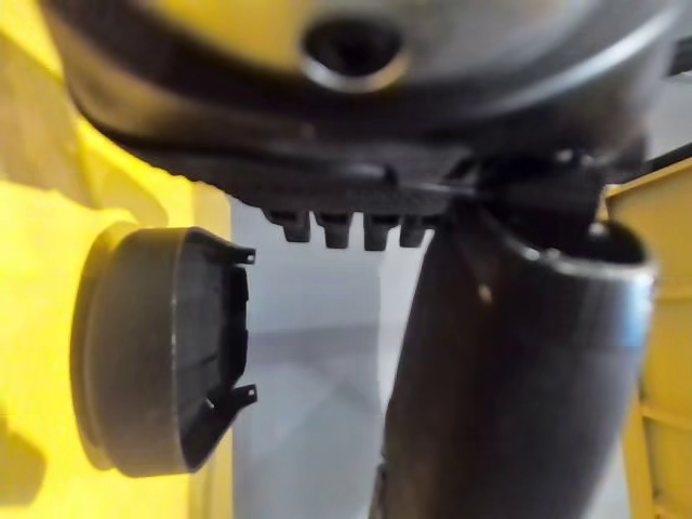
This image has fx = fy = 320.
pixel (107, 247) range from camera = 7 inches
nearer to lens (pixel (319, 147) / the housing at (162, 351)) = Pixel (319, 147)
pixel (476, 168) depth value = 2 inches
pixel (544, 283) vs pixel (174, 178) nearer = Pixel (544, 283)
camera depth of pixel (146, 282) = 6 inches
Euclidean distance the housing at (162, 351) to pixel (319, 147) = 5 inches
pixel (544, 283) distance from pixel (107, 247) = 8 inches
